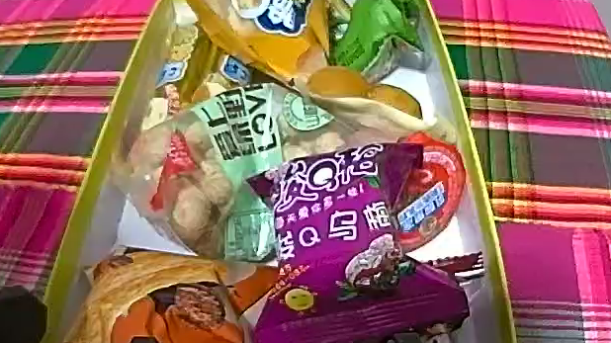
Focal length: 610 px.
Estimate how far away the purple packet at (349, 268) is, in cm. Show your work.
Real span ≈ 5.9 cm
Edges: (326, 153), (364, 341)
Span in the image = √((364 − 326)² + (341 − 153)²) = 192 px
Distance = focal length × real span / span in the image = 610 × 5.9 / 192 = 18.7 cm
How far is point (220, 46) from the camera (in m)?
0.296
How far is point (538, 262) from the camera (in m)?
0.226
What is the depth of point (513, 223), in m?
0.241
